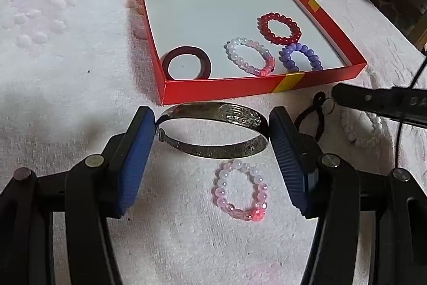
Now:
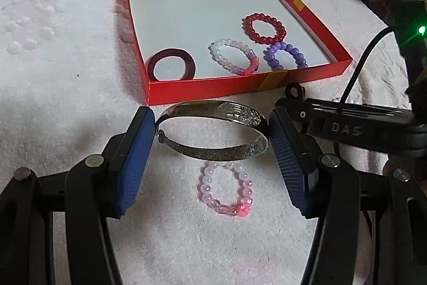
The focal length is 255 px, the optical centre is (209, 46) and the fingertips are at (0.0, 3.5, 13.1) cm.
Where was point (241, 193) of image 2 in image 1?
[255, 197]
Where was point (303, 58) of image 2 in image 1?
[318, 60]
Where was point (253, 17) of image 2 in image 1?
[269, 16]
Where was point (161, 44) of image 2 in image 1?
[176, 41]
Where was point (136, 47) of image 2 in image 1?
[150, 44]
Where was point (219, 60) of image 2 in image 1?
[235, 60]
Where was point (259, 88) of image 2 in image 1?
[275, 89]
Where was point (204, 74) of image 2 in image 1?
[220, 73]
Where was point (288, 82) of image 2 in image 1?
[305, 84]
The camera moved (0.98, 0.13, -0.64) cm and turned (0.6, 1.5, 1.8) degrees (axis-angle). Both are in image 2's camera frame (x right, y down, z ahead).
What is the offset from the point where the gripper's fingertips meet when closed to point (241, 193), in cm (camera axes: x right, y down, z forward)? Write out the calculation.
Same point in image 1: (255, 197)
Lens distortion: too large to triangulate
Estimated depth ≈ 17.3 cm
Right of the camera ≈ 2.5 cm
Down from the camera ≈ 11.3 cm
Offset = (right, down, depth) - fingertips = (2.5, 11.3, 17.3) - (0.0, 3.5, 13.1) = (2.5, 7.8, 4.2) cm
If I closed now, would that point be between the fingertips? no
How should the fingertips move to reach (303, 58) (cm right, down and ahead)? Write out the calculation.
Same point in image 1: (318, 60)
Lens distortion: small
Without the rotation = (318, 60) rotated by (-0.6, -1.5, -1.8) degrees = (311, 59)
Parallax in x = 311 - 303 = 8 px, too small to triangulate
Estimated depth ≈ 30.2 cm
Right of the camera ≈ 11.8 cm
Down from the camera ≈ 1.5 cm
Offset = (right, down, depth) - fingertips = (11.8, 1.5, 30.2) - (0.0, 3.5, 13.1) = (11.8, -2.0, 17.1) cm
If I closed now, would that point be between the fingertips? no
